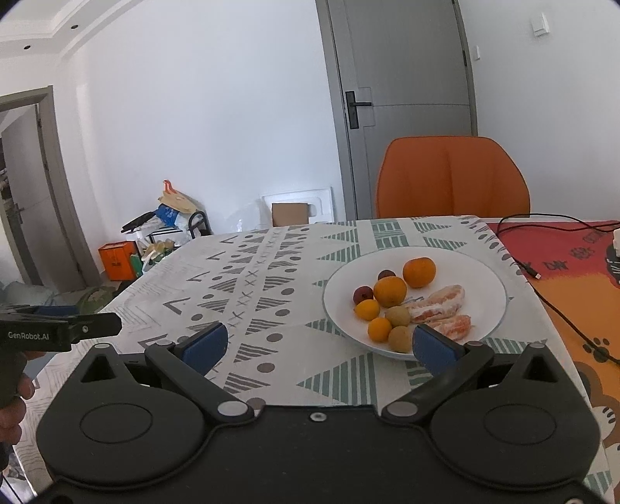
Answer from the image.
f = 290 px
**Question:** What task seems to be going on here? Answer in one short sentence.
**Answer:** A gripper is being positioned to pick up fruit from a plate.

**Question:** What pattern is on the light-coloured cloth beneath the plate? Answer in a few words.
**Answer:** Striped triangles, dots and arrow-like marks

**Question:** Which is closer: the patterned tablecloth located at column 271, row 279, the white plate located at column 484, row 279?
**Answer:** The white plate is the nearer one.

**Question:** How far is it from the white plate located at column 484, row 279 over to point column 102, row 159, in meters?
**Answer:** Roughly 2.790 m in a straight line.

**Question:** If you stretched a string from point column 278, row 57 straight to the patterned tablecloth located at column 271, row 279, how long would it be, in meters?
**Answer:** ~1.657 m

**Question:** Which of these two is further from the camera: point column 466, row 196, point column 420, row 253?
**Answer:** Looks like point column 466, row 196.

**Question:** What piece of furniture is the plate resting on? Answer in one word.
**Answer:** Table

